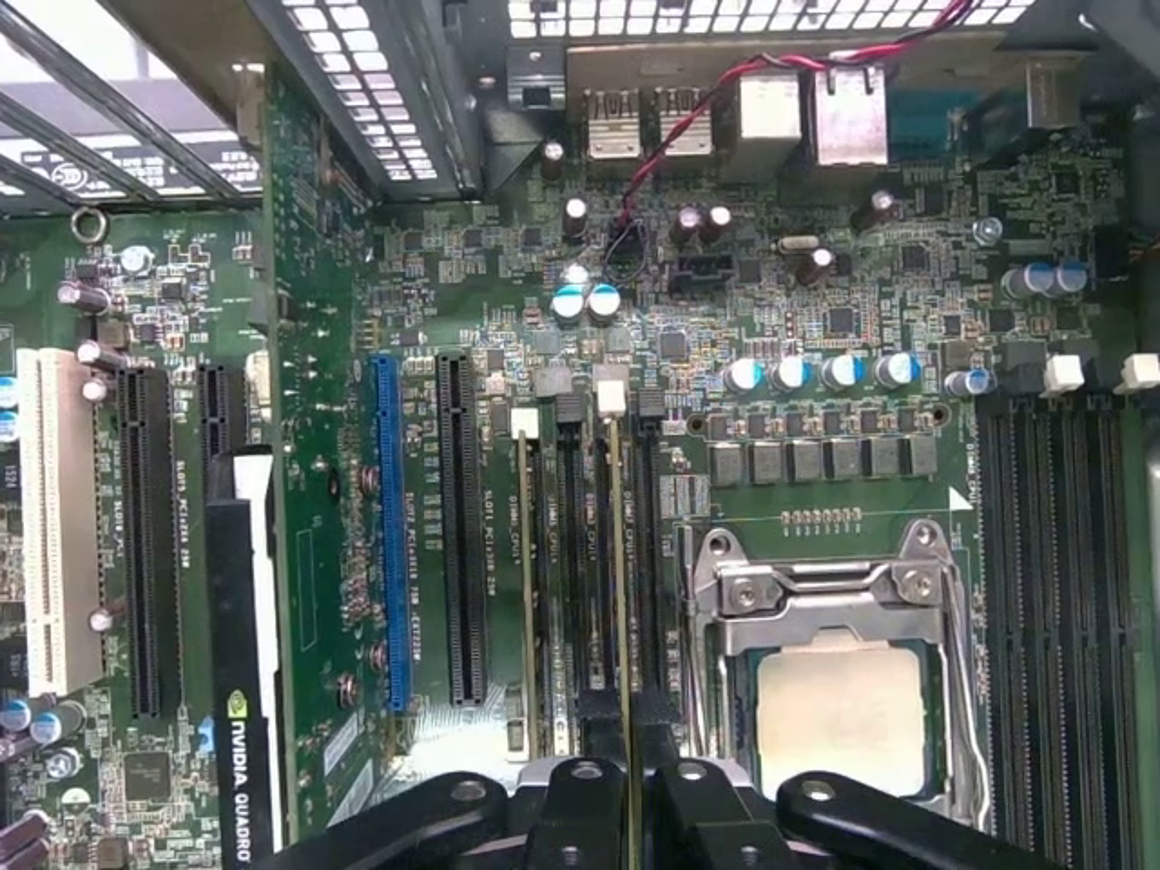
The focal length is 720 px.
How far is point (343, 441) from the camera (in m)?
0.150
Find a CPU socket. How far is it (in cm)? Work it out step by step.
Position in the image: (845, 707)
Edge pixels: (687, 682), (968, 673)
Apparent size = sqrt((968 - 687)^2 + (682 - 673)^2) = 281 px
Real size ≈ 7.5 cm
Distance from the camera = focal length * real size / apparent size = 720 * 7.5 / 281 = 19.2 cm
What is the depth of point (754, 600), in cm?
18.5
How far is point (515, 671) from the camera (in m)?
0.189
